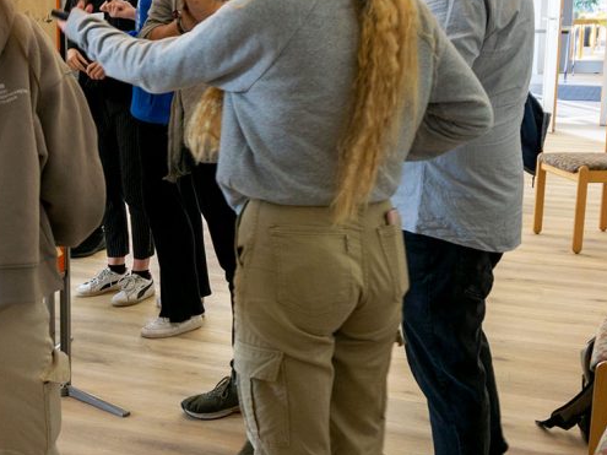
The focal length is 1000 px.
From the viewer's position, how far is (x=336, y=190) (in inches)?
64.4

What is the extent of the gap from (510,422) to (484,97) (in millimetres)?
1601

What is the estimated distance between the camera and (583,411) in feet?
9.95

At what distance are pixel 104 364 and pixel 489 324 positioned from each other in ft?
5.10

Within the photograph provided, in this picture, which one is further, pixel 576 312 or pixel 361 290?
pixel 576 312

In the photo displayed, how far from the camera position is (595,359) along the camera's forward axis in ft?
8.34

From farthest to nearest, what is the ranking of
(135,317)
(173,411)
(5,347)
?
(135,317) → (173,411) → (5,347)

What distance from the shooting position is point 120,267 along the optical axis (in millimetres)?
4506

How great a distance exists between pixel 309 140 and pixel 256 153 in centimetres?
9

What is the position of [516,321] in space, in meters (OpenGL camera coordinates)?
(0.85, -0.38, -4.18)

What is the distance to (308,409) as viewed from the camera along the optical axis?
171 centimetres

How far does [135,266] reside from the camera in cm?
436

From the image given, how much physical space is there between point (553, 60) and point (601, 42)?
4630 millimetres

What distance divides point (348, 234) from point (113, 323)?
252cm

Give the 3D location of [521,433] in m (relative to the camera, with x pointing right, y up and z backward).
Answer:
(0.65, -0.61, -3.11)

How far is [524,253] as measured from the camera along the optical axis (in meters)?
5.35

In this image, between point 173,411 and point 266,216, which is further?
point 173,411

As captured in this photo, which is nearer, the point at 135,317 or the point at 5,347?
the point at 5,347

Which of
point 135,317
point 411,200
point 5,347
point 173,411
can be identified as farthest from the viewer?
point 135,317

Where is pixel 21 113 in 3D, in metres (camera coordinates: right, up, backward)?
(-0.45, 0.18, -1.57)

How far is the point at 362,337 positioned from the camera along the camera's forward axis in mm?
1751

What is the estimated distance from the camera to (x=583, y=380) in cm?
342

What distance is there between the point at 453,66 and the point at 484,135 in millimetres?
356
